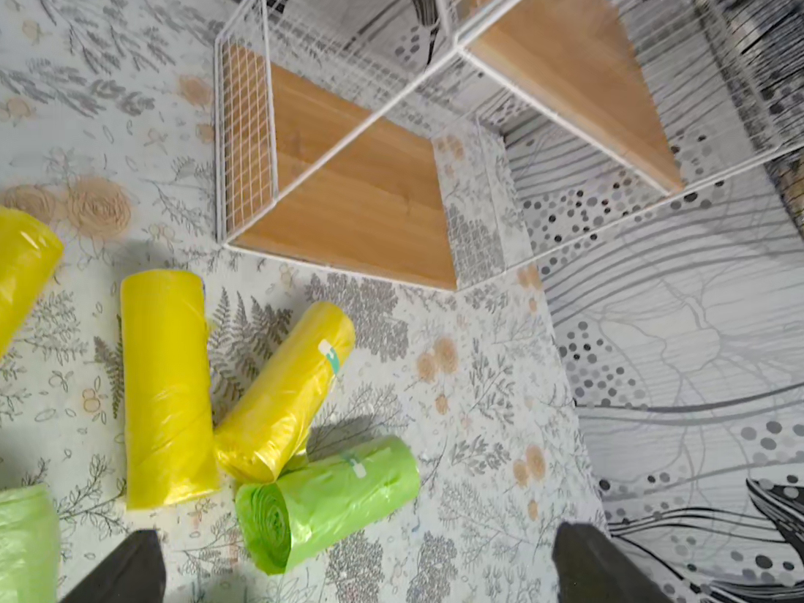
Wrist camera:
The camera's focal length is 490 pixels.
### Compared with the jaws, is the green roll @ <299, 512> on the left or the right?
Left

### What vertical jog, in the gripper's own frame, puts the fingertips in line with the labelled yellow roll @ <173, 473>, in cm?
13.4 cm down

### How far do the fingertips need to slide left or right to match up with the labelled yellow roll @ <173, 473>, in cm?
10.2 cm to the left

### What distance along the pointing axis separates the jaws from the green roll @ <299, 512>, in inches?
6.0 in

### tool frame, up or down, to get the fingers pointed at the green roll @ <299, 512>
Down

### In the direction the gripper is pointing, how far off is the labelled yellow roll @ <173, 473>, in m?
0.136 m

